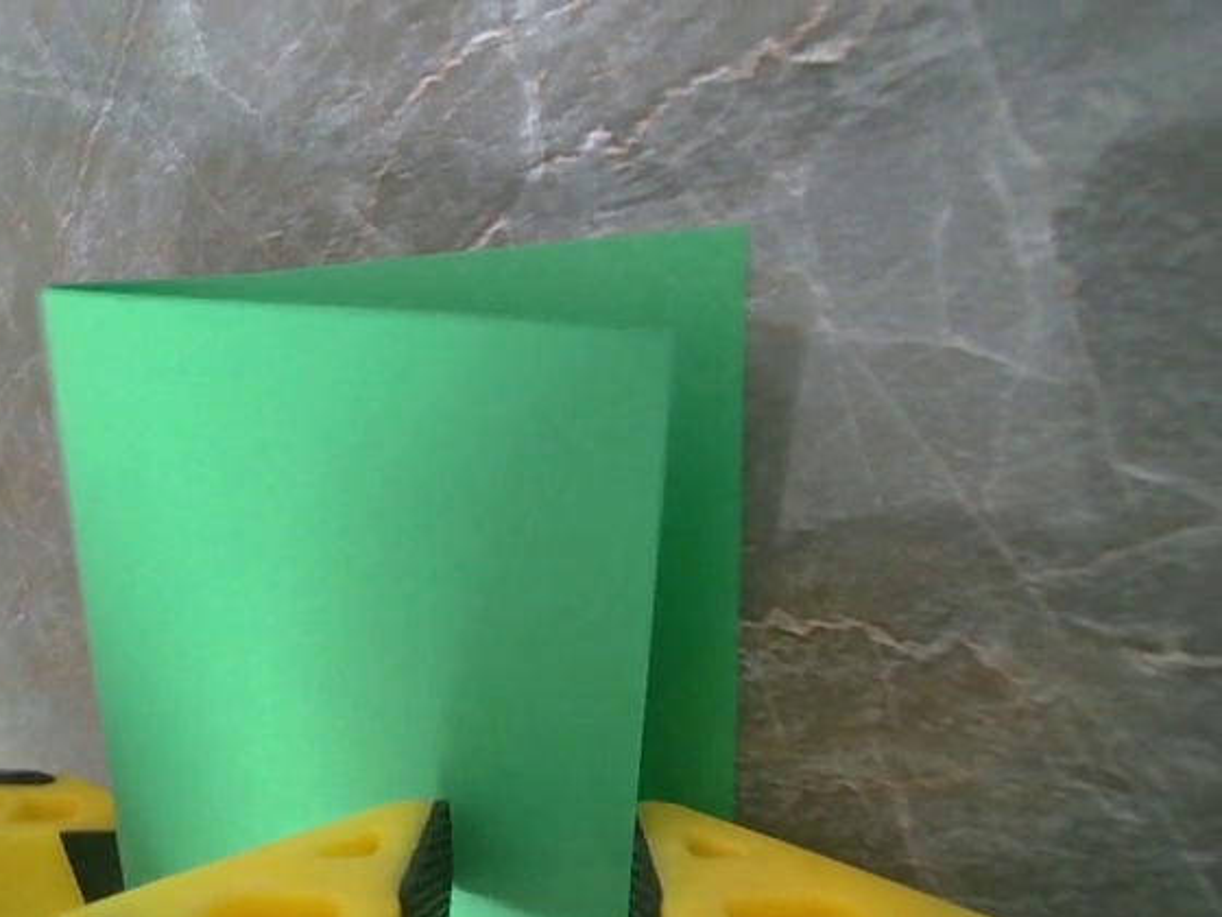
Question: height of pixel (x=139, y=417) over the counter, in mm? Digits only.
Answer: 21

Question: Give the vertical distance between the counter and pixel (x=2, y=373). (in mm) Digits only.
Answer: 0

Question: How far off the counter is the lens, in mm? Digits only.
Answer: 75

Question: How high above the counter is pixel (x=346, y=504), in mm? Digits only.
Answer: 16

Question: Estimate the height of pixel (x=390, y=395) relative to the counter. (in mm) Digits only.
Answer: 15

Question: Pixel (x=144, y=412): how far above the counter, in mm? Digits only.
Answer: 21

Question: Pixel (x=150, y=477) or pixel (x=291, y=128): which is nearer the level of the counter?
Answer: pixel (x=291, y=128)

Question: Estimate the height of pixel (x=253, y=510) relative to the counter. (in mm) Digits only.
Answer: 19

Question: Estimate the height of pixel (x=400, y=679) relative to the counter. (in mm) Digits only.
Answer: 15

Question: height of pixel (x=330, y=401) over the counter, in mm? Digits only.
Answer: 17

